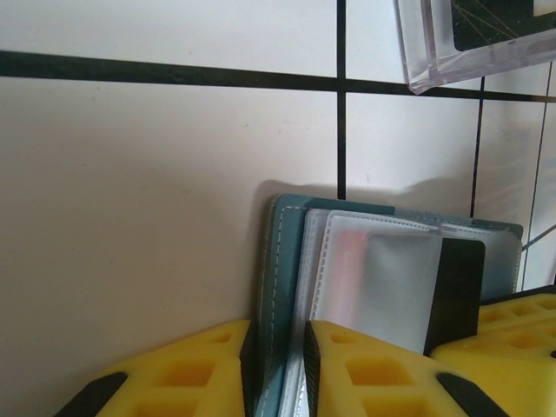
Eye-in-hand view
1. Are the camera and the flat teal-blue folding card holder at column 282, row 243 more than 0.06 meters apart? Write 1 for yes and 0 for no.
1
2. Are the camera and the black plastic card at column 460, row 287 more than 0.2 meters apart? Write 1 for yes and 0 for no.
0
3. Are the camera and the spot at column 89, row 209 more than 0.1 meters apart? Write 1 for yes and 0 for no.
0
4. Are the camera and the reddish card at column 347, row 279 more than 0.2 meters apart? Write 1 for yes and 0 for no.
0
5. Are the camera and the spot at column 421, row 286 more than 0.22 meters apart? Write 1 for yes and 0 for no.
0
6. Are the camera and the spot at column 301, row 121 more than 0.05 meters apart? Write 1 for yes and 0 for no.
1
